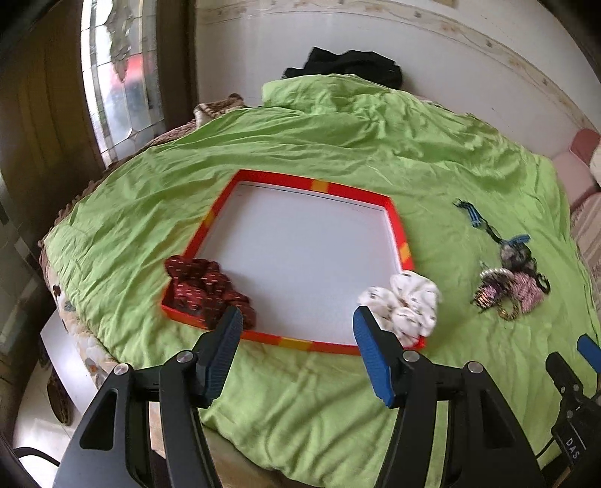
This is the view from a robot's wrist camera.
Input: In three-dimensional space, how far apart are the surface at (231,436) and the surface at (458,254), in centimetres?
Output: Close to 40.7 cm.
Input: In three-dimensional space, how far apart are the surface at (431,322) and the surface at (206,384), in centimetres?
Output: Close to 19.9 cm.
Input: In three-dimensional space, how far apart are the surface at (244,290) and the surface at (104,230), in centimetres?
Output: Close to 26.3 cm.
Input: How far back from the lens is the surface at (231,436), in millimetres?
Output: I'd say 147 mm.
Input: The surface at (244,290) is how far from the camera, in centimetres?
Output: I'd say 24.7 cm.
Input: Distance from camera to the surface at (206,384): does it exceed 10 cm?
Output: no
